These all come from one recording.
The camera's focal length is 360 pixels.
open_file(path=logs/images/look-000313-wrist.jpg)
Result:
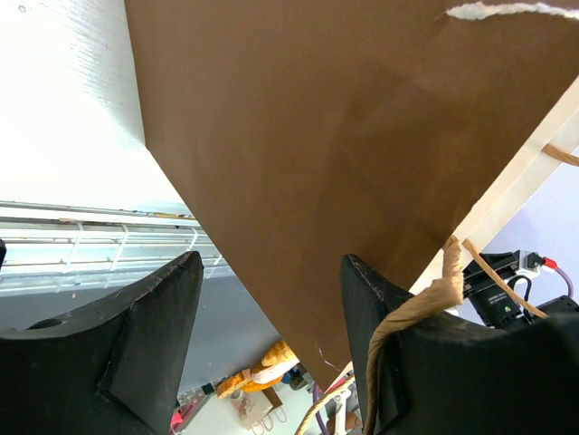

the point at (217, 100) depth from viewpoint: 187 mm
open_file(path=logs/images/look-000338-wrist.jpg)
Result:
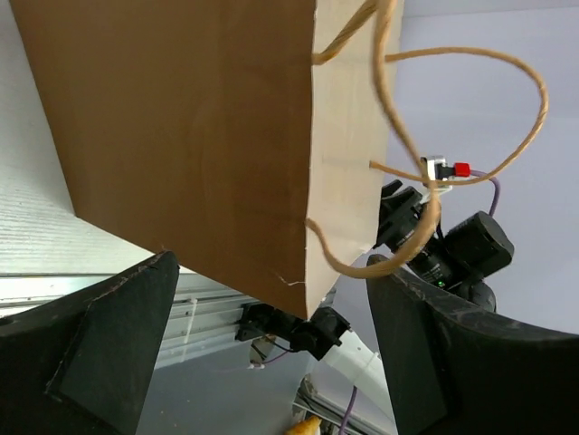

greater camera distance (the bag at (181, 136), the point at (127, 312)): the bag at (181, 136)
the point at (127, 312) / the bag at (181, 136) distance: 136 mm
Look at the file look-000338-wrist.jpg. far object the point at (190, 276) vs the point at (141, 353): the point at (190, 276)
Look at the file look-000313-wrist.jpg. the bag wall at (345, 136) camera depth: 121 mm
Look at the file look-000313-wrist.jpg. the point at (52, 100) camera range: 269 mm
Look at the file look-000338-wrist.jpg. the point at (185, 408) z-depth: 563 mm
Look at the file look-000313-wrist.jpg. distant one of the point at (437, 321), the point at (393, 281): the point at (393, 281)
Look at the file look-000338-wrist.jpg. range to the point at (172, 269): 149 mm
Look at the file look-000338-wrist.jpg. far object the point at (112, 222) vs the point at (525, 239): the point at (525, 239)
